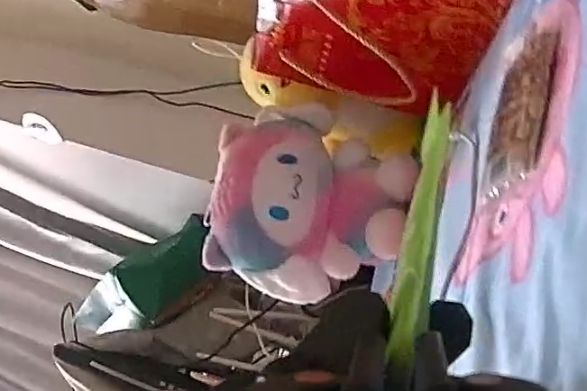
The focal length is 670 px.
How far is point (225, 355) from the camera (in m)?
0.931
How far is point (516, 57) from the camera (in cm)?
39.0
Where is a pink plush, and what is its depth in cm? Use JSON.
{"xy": [298, 215], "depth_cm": 59.7}
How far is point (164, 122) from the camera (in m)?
0.903
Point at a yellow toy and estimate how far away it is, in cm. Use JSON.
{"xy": [393, 134], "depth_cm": 67.8}
